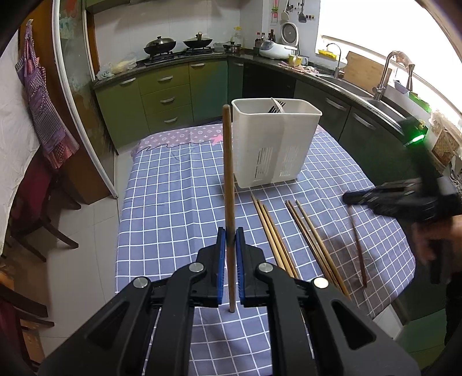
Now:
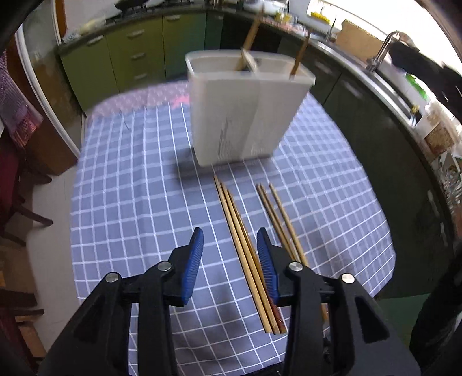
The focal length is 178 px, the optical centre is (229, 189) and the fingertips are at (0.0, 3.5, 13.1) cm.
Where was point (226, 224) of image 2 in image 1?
[263, 230]
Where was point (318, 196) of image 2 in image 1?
[337, 208]
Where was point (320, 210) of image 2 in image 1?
[339, 220]
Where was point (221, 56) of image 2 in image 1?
[256, 102]
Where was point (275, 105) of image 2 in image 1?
[295, 136]
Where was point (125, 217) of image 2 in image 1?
[176, 225]
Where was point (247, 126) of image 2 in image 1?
[276, 154]
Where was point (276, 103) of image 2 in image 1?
[295, 135]
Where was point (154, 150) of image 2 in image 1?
[200, 174]
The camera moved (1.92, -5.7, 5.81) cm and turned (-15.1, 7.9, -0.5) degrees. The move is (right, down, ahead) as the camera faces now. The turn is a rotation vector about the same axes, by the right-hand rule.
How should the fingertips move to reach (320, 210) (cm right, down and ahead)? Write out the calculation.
Same point in image 1: (339, 220)
Lens distortion: too large to triangulate
Depth by eye: about 27.0 cm
Right of the camera: about 15.3 cm
Down from the camera: about 3.5 cm
From the fingertips = (right, down, depth) - fingertips = (15.3, 3.5, 27.0) - (0.0, 3.5, 13.1) = (15.3, 0.0, 13.9) cm
Between the fingers? no
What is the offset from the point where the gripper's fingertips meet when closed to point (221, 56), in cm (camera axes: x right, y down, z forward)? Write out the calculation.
Same point in image 1: (256, 102)
Lens distortion: too large to triangulate
Depth by eye: about 16.6 cm
Right of the camera: about -0.9 cm
Down from the camera: about -15.6 cm
From the fingertips = (right, down, depth) - fingertips = (-0.9, -15.6, 16.6) - (0.0, 3.5, 13.1) = (-0.9, -19.1, 3.5) cm
Between the fingers? no
